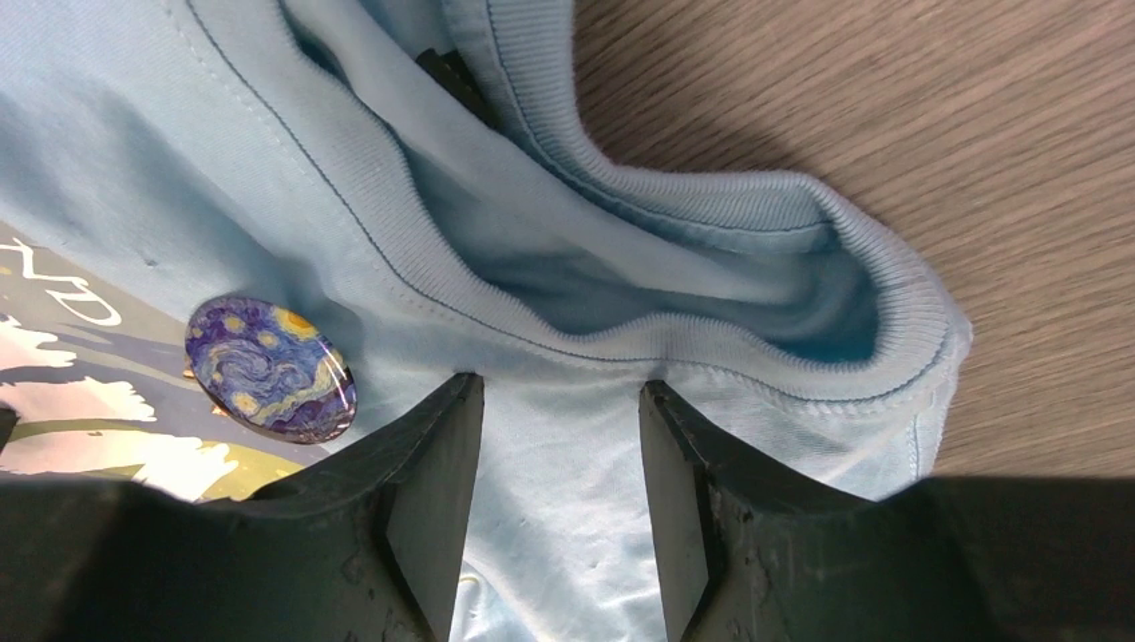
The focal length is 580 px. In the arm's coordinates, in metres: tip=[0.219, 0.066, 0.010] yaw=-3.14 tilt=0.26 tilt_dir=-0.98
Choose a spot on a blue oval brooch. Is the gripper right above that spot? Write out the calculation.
Blue oval brooch: at (268, 369)
Going straight down, the gripper lands at: (559, 388)
Offset right in the picture ≈ -0.071 m
Offset up in the picture ≈ 0.007 m
Picture right, in the arm's axes = (cos(yaw), sin(yaw)) = (cos(-3.14), sin(-3.14)) = (-1.000, -0.002)
Picture up, in the arm's axes = (-sin(yaw), cos(yaw)) = (0.002, -1.000)
Move = offset right * picture right + offset up * picture up = -0.071 * (-1.000, -0.002) + 0.007 * (0.002, -1.000) = (0.071, -0.007) m
Goal = tip + move = (0.219, 0.066) + (0.071, -0.007) = (0.290, 0.059) m
Distance to move = sqrt(0.071^2 + (-0.007)^2) = 0.071 m
Lined up (within 0.02 m)? 0.071 >= 0.02, so no
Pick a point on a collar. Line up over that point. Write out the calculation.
Collar: at (803, 368)
Going straight down, the gripper lands at: (559, 388)
Offset right in the picture ≈ 0.054 m
Offset up in the picture ≈ 0.022 m
Picture right, in the arm's axes = (cos(yaw), sin(yaw)) = (cos(-3.14), sin(-3.14)) = (-1.000, -0.002)
Picture up, in the arm's axes = (-sin(yaw), cos(yaw)) = (0.002, -1.000)
Move = offset right * picture right + offset up * picture up = 0.054 * (-1.000, -0.002) + 0.022 * (0.002, -1.000) = (-0.054, -0.022) m
Goal = tip + move = (0.219, 0.066) + (-0.054, -0.022) = (0.165, 0.044) m
Distance to move = sqrt((-0.054)^2 + (-0.022)^2) = 0.058 m
Lined up to begin with (within 0.02 m)? 0.058 >= 0.02, so no
